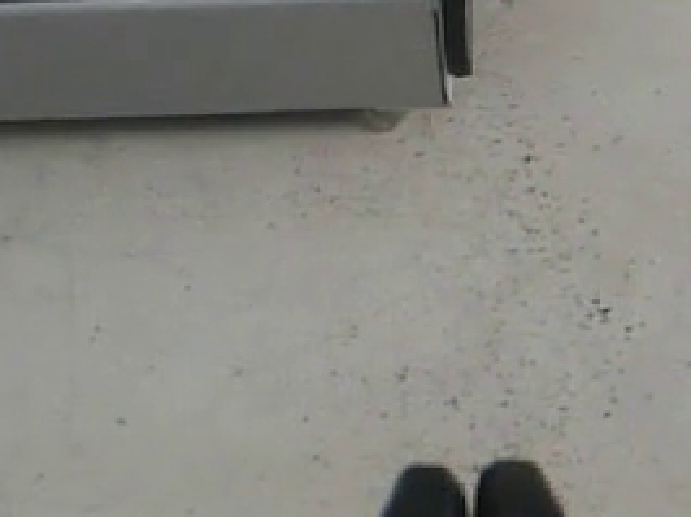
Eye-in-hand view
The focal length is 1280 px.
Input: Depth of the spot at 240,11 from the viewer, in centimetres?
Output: Approximately 23.7 cm.
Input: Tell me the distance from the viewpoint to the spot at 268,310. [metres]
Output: Approximately 0.241 m.
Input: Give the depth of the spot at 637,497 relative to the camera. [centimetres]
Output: Approximately 20.9 cm.
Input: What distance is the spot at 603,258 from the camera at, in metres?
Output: Approximately 0.236 m.
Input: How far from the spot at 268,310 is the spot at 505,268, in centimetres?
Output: Approximately 4.5 cm.
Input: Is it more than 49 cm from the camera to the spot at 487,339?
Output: No.
